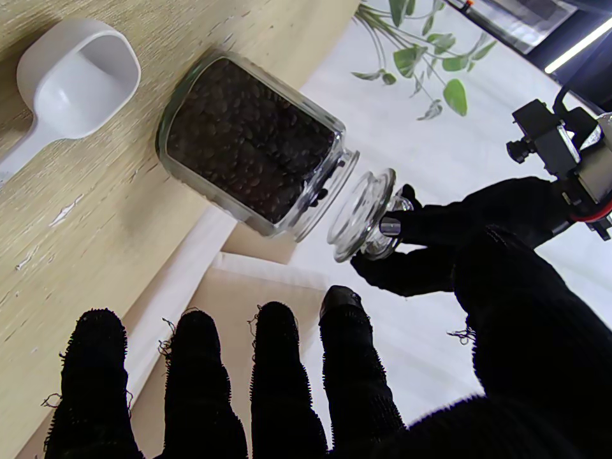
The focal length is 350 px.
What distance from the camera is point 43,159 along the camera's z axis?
0.16m

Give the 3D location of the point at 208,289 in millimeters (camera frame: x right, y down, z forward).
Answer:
(-166, 102, 579)

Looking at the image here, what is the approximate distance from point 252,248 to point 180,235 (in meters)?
0.13

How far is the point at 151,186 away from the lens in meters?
0.31

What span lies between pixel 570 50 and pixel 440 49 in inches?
134.89

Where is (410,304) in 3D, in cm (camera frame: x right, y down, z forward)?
(19.1, 13.9, 66.0)

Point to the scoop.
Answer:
(71, 73)

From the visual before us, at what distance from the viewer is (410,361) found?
61.5 centimetres

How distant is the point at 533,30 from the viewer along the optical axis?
9.146 ft

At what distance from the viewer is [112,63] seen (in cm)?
14.2

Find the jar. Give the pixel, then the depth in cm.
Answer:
[253, 144], 25.0 cm

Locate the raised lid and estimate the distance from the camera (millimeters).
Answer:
(361, 213), 297 millimeters

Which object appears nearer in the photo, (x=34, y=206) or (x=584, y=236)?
(x=34, y=206)

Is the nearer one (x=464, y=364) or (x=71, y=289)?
(x=71, y=289)

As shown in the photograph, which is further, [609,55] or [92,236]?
[609,55]

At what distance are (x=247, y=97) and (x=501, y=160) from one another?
33.45 inches

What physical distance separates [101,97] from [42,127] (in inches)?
1.35

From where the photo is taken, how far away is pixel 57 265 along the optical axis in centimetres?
23.6

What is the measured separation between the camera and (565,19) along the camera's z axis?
8.789 feet

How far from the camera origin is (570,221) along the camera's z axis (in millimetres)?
267
